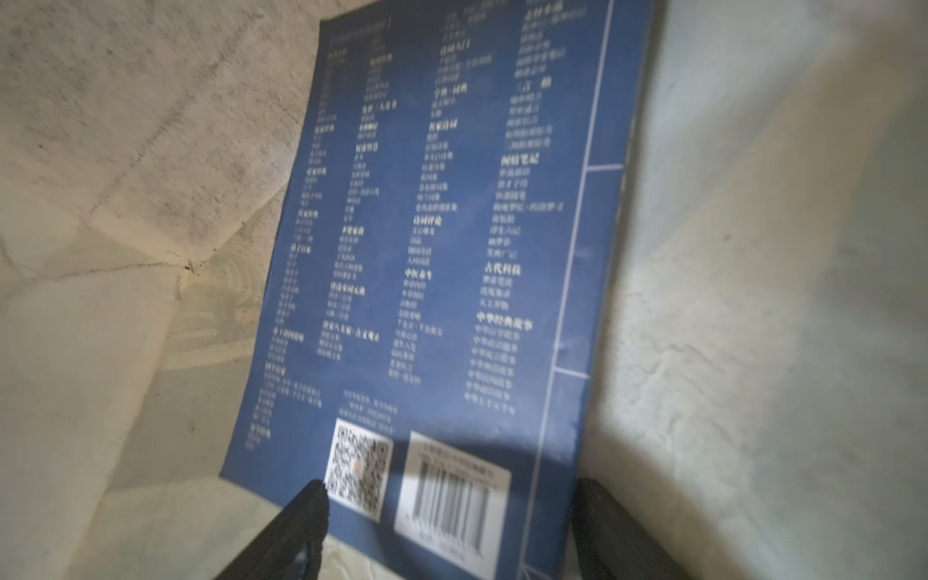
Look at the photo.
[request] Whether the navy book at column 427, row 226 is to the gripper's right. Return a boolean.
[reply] false
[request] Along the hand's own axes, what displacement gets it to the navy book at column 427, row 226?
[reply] 0.4in left; 2.3in up; 2.0in forward
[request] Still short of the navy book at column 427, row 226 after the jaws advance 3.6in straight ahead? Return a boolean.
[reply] false
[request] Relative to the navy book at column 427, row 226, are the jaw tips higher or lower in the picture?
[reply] lower
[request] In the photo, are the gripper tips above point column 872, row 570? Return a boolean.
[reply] true
